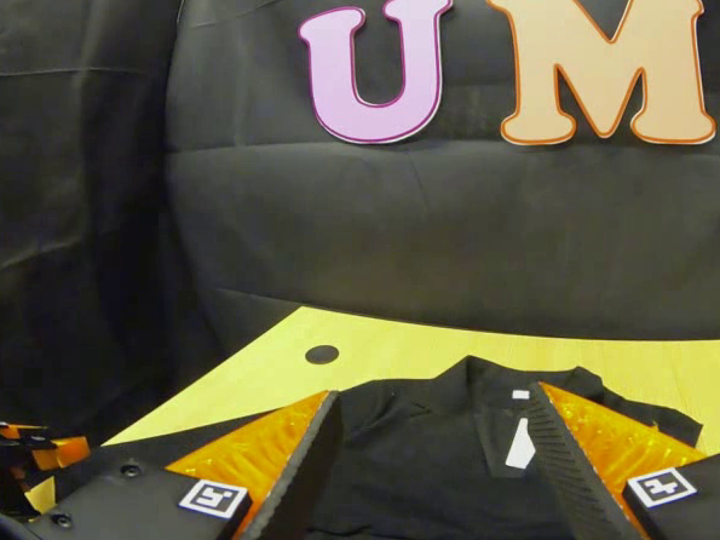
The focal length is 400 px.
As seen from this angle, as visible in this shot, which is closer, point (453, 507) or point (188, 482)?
point (188, 482)

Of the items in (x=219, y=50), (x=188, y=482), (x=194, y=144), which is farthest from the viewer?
(x=194, y=144)

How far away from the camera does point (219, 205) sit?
89.4 cm

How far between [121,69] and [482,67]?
804 millimetres

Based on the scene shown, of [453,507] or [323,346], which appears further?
[323,346]

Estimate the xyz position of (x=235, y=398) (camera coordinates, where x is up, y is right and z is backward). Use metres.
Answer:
(-0.203, -0.181, -0.517)

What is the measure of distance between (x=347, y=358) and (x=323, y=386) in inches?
3.20

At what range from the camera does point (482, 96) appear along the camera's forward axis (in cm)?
55.0

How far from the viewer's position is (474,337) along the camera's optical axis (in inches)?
24.62

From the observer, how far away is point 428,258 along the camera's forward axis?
0.693 metres

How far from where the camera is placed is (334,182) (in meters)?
0.729

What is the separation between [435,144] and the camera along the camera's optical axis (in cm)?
61.6

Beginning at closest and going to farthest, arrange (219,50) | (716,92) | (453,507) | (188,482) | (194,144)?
(188,482)
(453,507)
(716,92)
(219,50)
(194,144)

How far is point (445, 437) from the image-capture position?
1.281 ft

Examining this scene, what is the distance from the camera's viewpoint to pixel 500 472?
31.9cm

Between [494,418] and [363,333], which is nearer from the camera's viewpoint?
[494,418]

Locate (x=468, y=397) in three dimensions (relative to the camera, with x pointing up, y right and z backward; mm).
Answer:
(-182, 132, -462)

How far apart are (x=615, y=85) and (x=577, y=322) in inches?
17.58

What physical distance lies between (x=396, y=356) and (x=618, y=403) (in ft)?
1.091

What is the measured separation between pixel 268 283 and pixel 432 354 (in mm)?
461

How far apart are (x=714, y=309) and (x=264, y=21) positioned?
107.3 cm

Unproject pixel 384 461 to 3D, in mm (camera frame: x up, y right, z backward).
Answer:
(-216, 17, -354)

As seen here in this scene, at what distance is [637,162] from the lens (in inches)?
18.49
